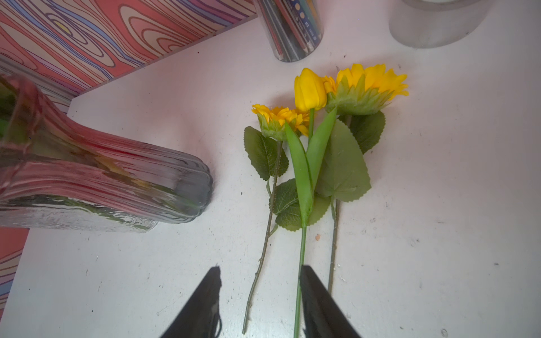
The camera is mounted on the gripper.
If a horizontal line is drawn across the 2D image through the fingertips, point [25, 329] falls below it.
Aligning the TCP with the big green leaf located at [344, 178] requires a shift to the right.
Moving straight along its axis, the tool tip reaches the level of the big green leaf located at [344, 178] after 4.9in.
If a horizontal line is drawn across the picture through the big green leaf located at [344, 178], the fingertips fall below it.
